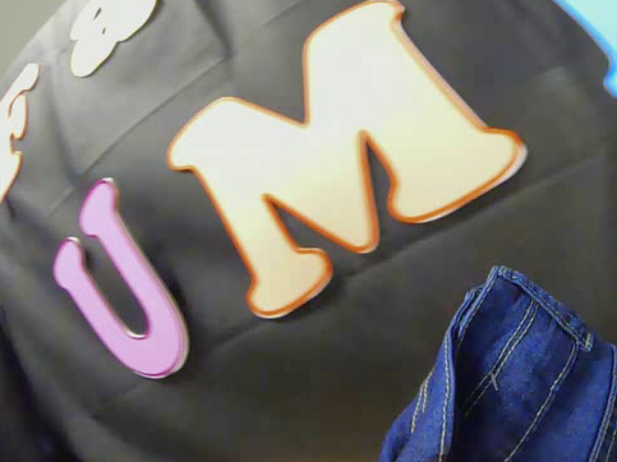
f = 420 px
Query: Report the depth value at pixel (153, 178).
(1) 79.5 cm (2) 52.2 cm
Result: (2)
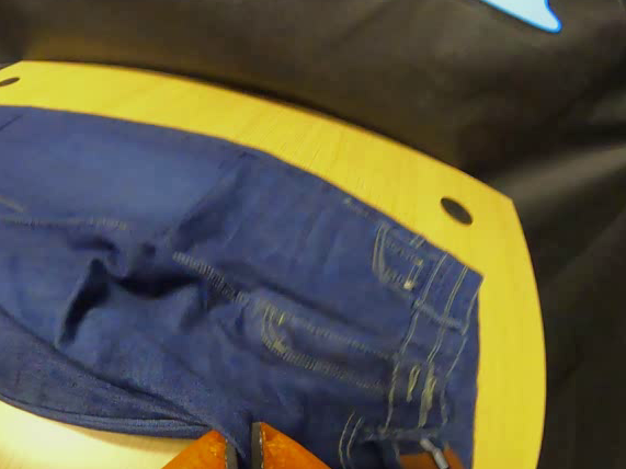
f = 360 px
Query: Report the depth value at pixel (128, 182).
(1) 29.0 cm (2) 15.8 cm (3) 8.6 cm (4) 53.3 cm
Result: (1)
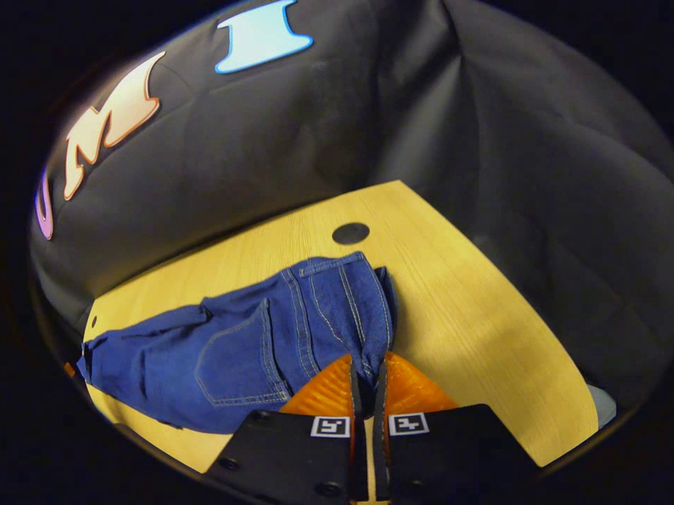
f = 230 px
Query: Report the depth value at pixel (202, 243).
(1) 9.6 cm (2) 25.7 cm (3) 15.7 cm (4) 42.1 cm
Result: (4)
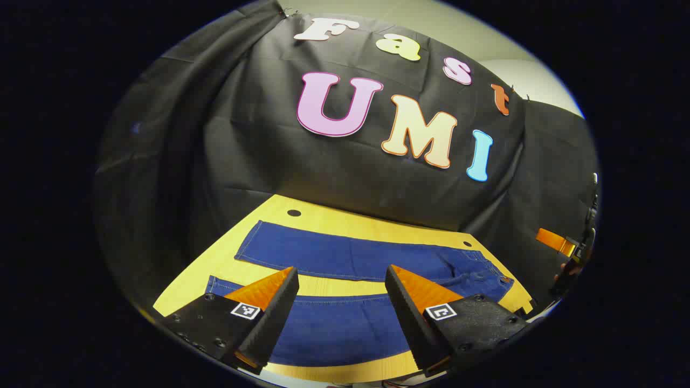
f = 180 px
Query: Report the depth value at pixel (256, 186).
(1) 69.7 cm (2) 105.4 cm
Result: (1)
